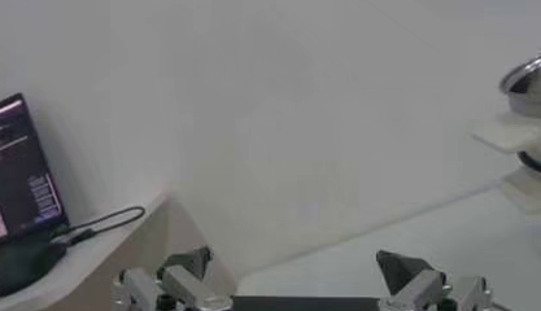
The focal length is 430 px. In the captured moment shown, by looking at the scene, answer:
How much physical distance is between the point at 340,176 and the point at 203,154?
0.238m

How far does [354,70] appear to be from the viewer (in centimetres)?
67.9

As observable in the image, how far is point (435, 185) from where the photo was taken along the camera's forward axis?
711 millimetres

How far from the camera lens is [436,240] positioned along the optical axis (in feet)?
2.042

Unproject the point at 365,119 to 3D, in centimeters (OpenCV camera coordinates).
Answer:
(15.5, -5.8, 69.6)

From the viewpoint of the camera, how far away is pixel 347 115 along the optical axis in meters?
0.697

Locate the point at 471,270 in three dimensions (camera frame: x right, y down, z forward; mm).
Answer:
(250, 142, 524)

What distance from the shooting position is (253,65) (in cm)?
69.2

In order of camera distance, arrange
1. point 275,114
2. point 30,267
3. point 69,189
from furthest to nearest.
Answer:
point 69,189, point 275,114, point 30,267

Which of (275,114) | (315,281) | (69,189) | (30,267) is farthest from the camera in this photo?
(69,189)

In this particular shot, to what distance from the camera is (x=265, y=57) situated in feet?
2.254

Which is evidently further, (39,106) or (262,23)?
(39,106)

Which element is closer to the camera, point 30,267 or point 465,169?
point 30,267

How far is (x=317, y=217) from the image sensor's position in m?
0.745

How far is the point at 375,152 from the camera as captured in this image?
70.8 cm

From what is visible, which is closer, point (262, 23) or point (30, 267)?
point (30, 267)

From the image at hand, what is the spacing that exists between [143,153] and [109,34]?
0.205 metres

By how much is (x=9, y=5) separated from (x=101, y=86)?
0.198m

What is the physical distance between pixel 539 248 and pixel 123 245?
662 mm

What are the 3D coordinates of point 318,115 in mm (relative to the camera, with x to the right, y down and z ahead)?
(79, -65, 701)

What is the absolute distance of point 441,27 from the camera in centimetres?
65.0

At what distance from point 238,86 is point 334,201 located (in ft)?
0.834

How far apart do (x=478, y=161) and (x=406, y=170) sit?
0.116 metres
